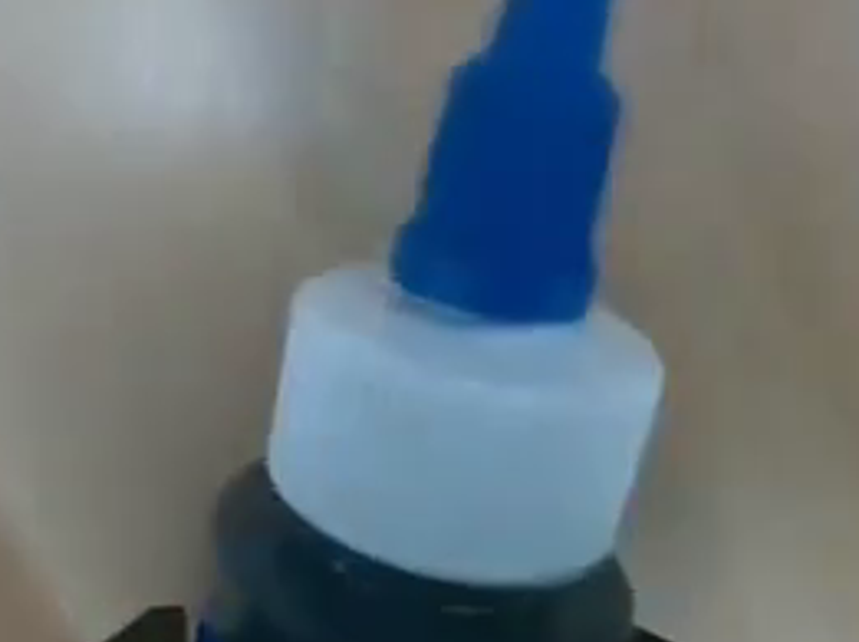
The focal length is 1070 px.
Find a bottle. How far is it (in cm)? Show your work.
Pixel: (413, 633)
Endpoints: (264, 461), (618, 516)
Size in the image = sqrt((618 - 264)^2 + (516 - 461)^2) = 358 px
True size: about 2.6 cm
Distance from the camera = focal length * true size / size in the image = 1070 * 2.6 / 358 = 7.8 cm
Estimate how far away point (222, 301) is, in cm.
9.9
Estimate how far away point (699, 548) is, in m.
0.105
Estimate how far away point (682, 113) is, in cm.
8.7
